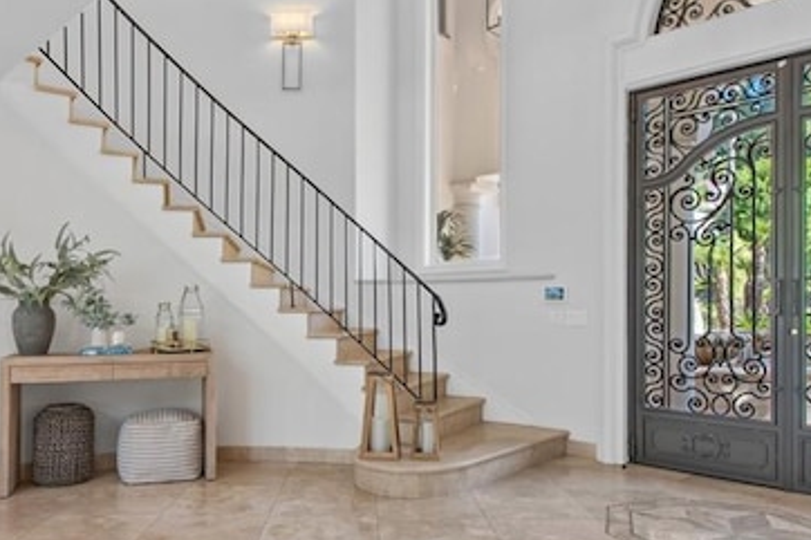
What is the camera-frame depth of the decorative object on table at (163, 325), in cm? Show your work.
Edges: (168, 301), (164, 349)
Physical size across the view: about 34.0 cm
Apparent size = sqrt((168 - 164)^2 + (349 - 301)^2) = 48 px
Focal length: about 700 px
Distance = focal length * physical size / apparent size = 700 * 34.0 / 48 = 495.8 cm
